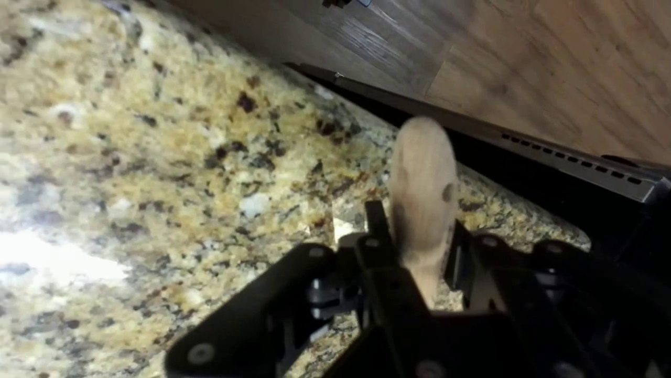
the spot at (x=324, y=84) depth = 76.7 cm.
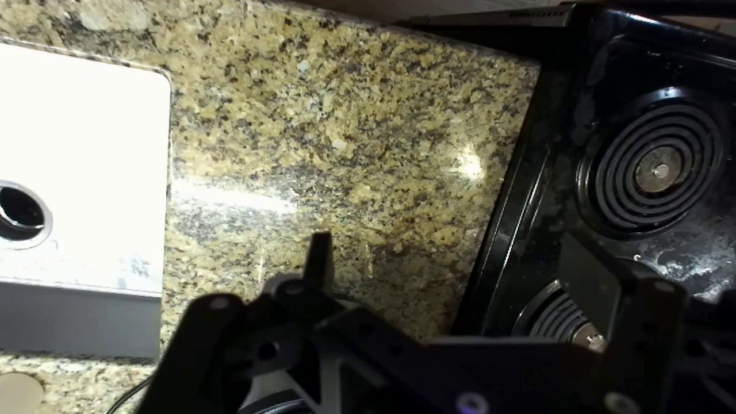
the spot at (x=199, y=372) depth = 8.5 cm.
